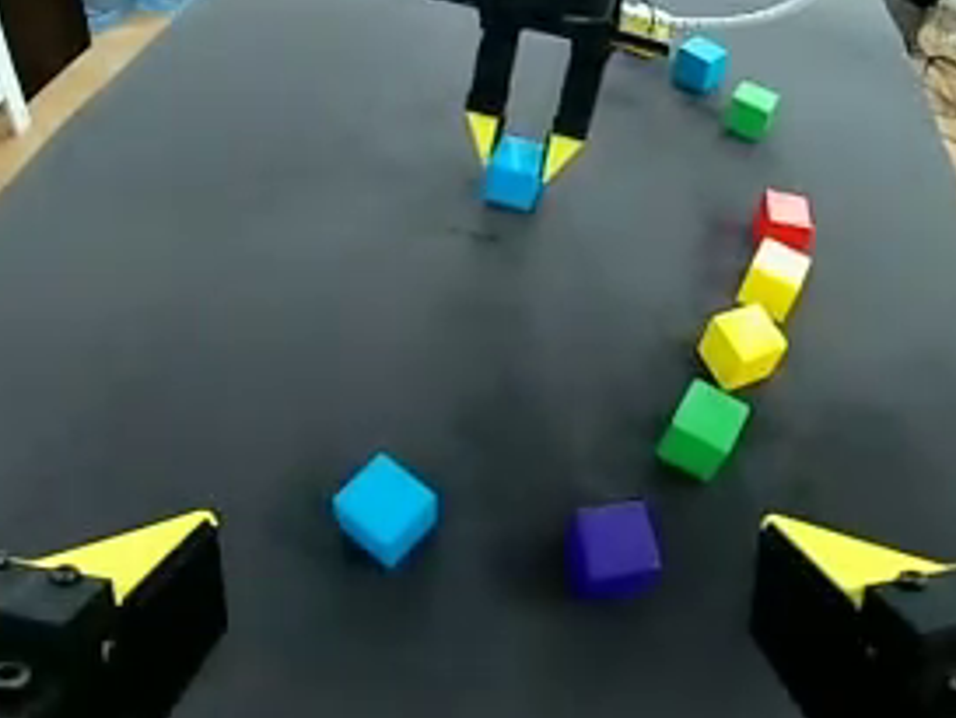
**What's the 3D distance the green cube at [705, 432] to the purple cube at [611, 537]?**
7.0 cm.

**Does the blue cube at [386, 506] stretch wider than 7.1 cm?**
No.

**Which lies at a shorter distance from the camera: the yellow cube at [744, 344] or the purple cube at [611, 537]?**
The purple cube.

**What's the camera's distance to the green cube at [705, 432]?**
31.5 cm.

